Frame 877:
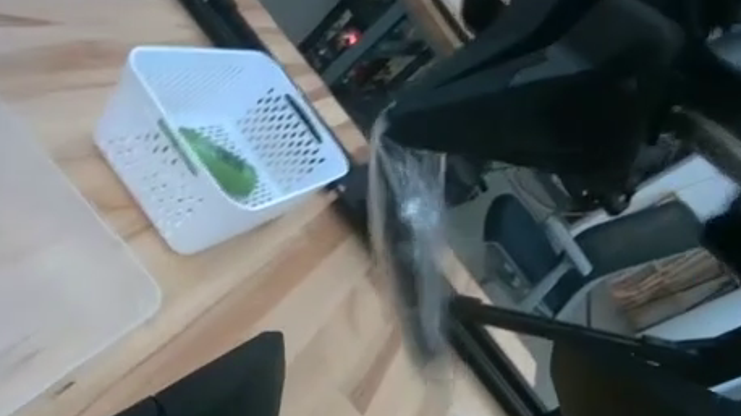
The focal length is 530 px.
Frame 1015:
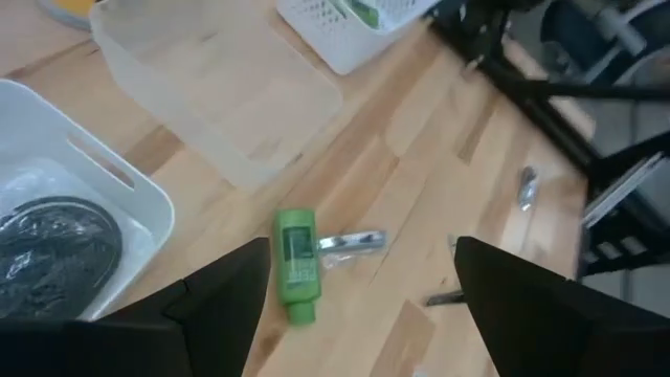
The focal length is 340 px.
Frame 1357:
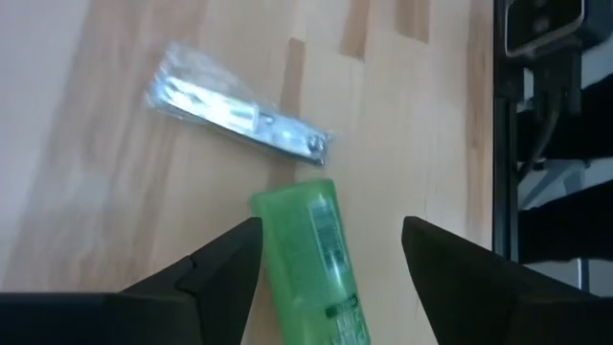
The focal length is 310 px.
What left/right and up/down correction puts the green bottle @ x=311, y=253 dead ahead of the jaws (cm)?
0.9 centimetres left; 1.6 centimetres down.

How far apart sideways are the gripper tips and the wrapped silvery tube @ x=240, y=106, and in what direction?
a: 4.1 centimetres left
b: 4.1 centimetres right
a

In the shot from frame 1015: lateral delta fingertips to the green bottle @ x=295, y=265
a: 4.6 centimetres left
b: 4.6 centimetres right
a

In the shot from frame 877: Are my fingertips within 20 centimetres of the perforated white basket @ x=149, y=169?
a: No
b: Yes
a

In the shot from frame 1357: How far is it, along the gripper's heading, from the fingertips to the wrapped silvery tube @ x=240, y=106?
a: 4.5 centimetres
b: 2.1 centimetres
a

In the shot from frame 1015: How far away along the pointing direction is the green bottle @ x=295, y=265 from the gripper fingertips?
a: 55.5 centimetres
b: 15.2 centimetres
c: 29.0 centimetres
b

